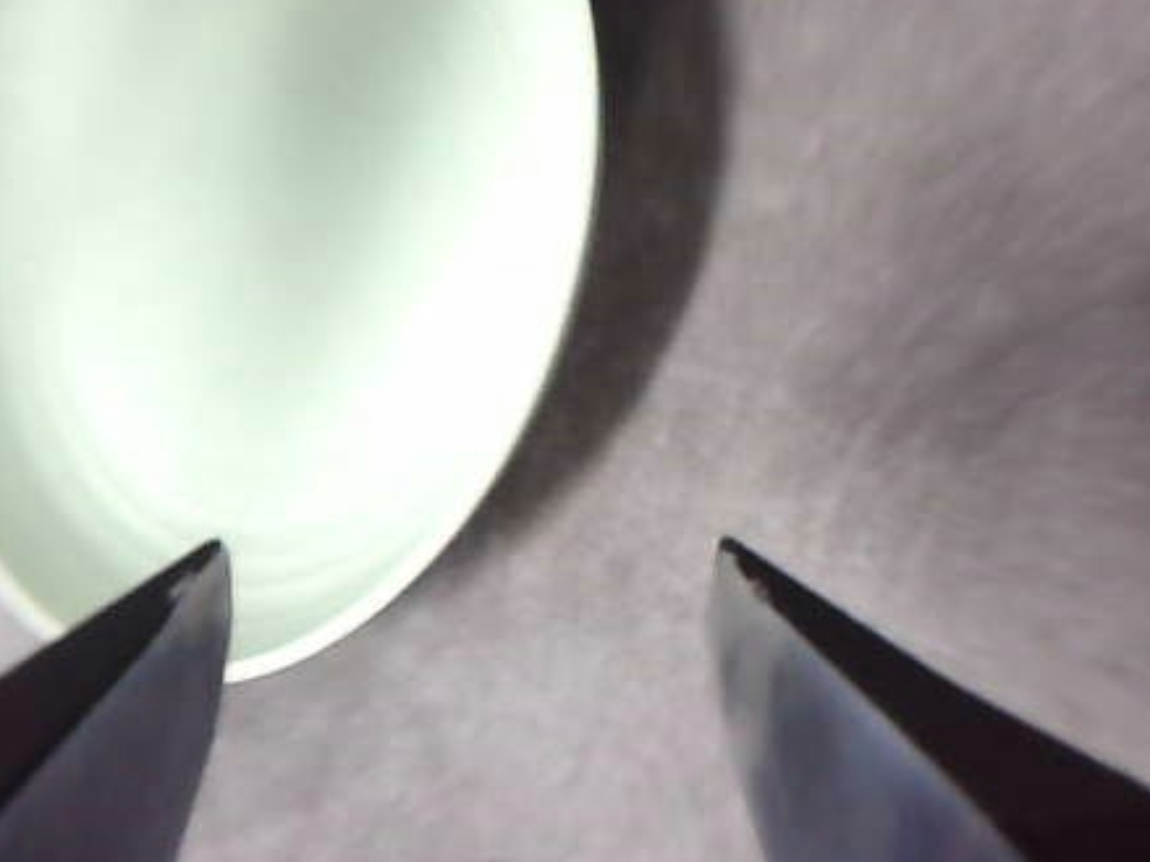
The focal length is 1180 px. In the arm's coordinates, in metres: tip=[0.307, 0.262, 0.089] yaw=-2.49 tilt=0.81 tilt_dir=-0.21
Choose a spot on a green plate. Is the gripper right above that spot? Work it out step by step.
Green plate: pixel (273, 189)
Going straight down, the gripper lands at: (737, 581)
Offset right in the image ≈ -0.104 m
Offset up in the image ≈ 0.087 m
Image right, in the arm's axes = (cos(yaw), sin(yaw)) = (cos(-2.49), sin(-2.49)) = (-0.795, -0.606)
Image up, in the arm's axes = (-sin(yaw), cos(yaw)) = (0.606, -0.795)
Move = offset right × image right + offset up × image up = -0.104 × (-0.795, -0.606) + 0.087 × (0.606, -0.795) = (0.135, -0.006) m
Goal = tip + move = (0.307, 0.262) + (0.135, -0.006) = (0.442, 0.256) m
Distance to move = √(0.135² + (-0.006)²) = 0.135 m
Lined up (within 0.02 m)? 0.135 ≥ 0.02, so no
